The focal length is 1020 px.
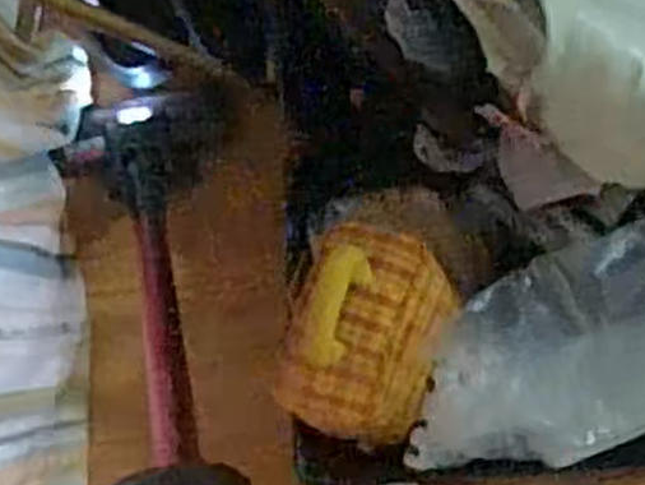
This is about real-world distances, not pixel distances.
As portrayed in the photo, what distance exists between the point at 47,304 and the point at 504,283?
1.749 ft

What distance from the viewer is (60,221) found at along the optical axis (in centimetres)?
126.4

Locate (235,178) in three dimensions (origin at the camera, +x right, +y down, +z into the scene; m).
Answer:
(-0.109, -0.081, 1.299)

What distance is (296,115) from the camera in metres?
1.264

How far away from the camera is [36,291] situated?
1.201m

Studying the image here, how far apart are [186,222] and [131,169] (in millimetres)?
95

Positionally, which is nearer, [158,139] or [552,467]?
[552,467]

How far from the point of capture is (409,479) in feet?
3.993

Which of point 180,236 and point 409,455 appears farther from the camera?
point 180,236

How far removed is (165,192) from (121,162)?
0.212 feet

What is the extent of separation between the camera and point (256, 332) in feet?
4.178

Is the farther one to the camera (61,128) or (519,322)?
(61,128)

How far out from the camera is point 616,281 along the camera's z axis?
105.6 centimetres

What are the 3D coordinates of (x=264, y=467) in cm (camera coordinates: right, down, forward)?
(-7.0, 27.7, 126.0)

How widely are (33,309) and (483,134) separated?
54.7 cm

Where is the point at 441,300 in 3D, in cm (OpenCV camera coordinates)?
(12.9, 6.3, 109.5)

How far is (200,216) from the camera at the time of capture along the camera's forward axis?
4.295 ft

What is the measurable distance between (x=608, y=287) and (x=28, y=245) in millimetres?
656

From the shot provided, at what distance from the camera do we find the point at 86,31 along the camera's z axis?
1286 millimetres

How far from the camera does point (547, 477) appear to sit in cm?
116.8

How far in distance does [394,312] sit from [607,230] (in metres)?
0.242
